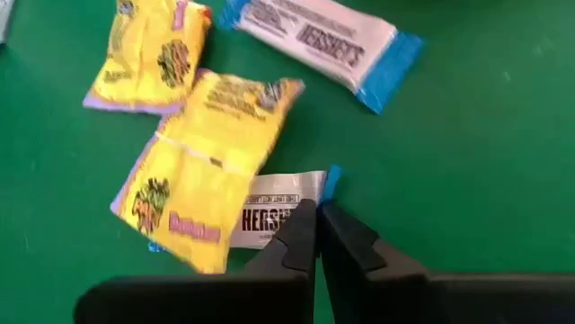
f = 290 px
Guess how far the spot at pixel (7, 264) is from the lens. Answer in a sentence.
It's about 6 in away.
Does the gap between the lens and the spot at pixel (119, 219) exceed 2.8 in?
Yes
Out of the spot at pixel (45, 114) and the white-and-blue candy bar at (278, 211), which one is the farther away? Answer in a sentence.
That's the spot at pixel (45, 114).
For this photo, is the spot at pixel (114, 262) or the yellow packet at (202, 162) closer to the camera? Tell me briefly.
The yellow packet at (202, 162), by the look of it.
Estimate the distance between the camera and the spot at pixel (482, 19). Tell me briefly.
Roughly 4 in from the viewpoint.
